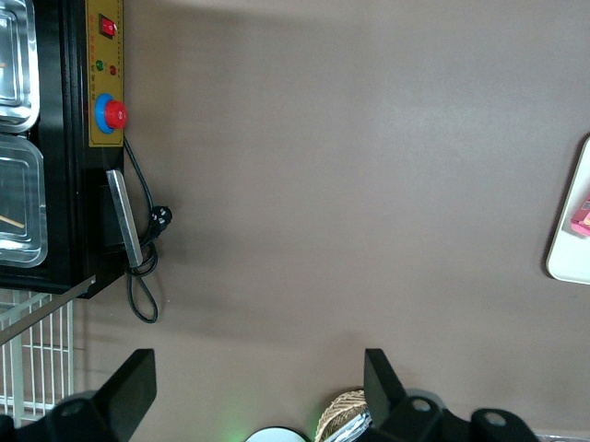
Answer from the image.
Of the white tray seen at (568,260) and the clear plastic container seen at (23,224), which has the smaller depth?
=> The clear plastic container
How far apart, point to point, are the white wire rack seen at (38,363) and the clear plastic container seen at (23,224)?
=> About 37.3 cm
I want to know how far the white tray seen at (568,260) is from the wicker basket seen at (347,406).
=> About 46.0 cm
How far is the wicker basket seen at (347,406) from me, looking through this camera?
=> About 64.6 cm
